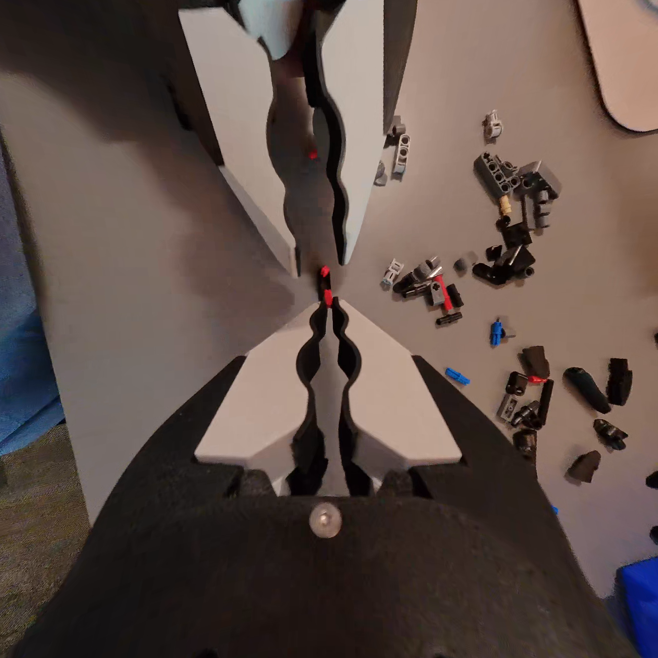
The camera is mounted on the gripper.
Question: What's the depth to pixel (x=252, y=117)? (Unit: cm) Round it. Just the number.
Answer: 10

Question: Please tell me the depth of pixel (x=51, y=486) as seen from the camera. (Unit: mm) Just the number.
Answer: 1058

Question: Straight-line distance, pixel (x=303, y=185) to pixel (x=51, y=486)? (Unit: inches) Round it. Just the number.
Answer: 60

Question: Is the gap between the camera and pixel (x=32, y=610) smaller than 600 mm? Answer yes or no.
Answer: No.

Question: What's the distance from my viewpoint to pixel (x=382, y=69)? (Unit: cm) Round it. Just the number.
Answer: 11

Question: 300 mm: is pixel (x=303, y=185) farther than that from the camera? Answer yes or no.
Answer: No.

